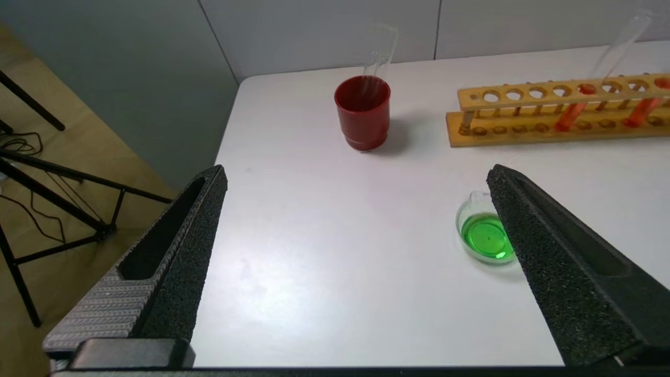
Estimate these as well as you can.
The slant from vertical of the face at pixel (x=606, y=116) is 84°.
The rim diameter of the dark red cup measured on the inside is 7.5 centimeters.
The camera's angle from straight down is 35°.
